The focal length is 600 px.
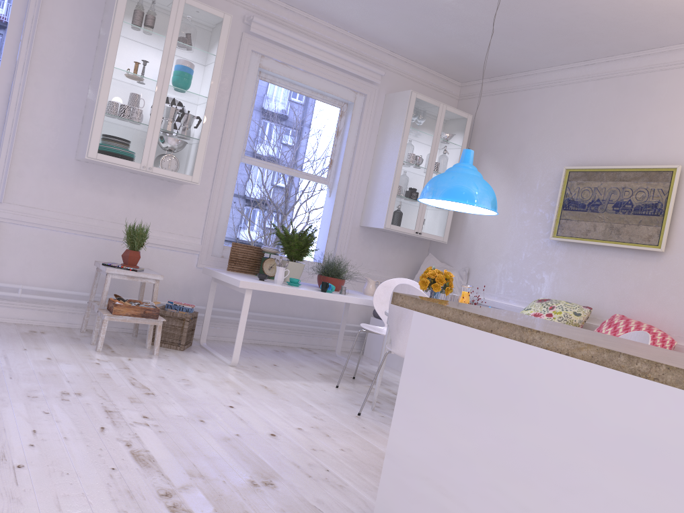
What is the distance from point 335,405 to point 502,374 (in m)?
2.14

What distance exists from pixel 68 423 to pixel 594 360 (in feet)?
7.04

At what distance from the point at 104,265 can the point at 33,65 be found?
150 cm

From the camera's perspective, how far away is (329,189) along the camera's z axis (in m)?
5.77

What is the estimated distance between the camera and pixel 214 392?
137 inches

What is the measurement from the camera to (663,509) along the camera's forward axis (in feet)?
4.29

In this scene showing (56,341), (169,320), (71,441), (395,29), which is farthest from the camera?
(395,29)

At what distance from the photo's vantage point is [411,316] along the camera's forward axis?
332 centimetres

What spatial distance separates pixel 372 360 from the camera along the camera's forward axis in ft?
18.5

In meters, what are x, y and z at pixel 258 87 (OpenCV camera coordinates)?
(-0.74, -1.49, 5.27)

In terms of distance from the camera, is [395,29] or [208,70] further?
[395,29]

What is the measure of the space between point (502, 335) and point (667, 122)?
3.55 m

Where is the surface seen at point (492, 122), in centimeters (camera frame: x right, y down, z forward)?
(149, -133, 590)

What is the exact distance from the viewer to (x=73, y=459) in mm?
2211

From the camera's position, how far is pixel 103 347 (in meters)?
4.02

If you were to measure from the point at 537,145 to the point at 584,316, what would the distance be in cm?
170

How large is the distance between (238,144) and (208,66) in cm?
81

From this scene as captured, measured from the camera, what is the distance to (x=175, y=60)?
14.2 feet

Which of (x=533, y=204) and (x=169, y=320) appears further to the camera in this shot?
(x=533, y=204)

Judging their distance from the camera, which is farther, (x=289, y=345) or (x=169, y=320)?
(x=289, y=345)

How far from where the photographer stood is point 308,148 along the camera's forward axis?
5.61 metres

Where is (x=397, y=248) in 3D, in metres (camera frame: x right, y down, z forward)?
(0.58, -0.08, 6.14)

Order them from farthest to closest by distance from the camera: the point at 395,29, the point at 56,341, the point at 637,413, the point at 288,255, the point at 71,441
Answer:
the point at 395,29, the point at 288,255, the point at 56,341, the point at 71,441, the point at 637,413
